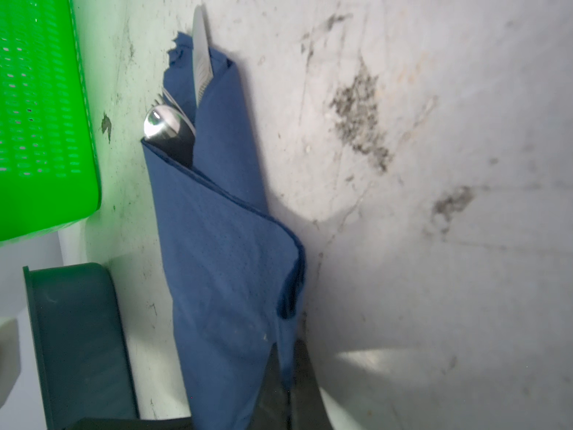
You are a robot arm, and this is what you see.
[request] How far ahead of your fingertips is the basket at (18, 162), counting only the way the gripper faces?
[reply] 5.9 inches
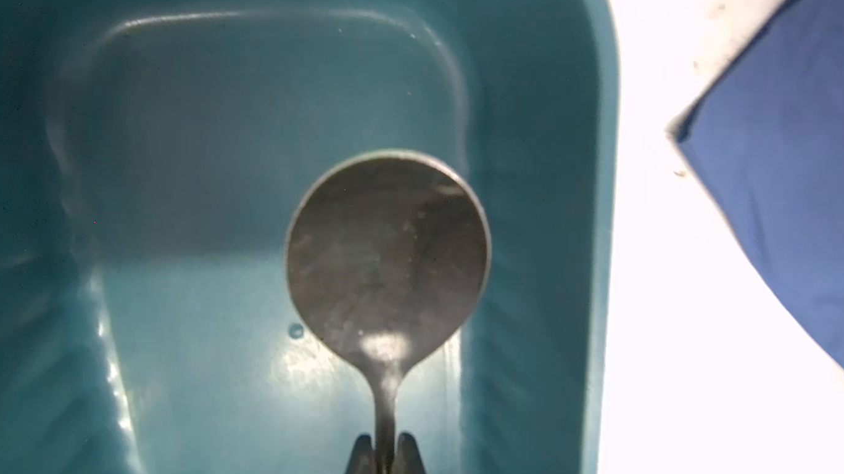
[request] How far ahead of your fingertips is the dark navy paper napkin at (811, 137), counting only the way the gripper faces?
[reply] 4.4 inches
